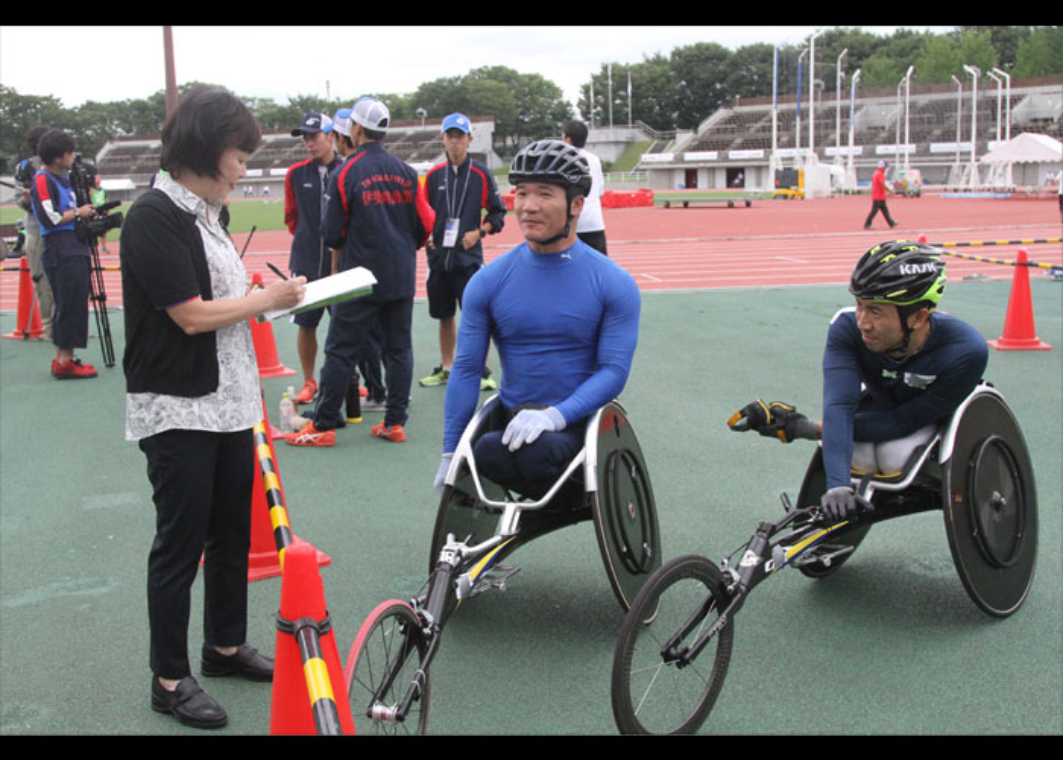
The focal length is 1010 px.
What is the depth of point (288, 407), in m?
7.109
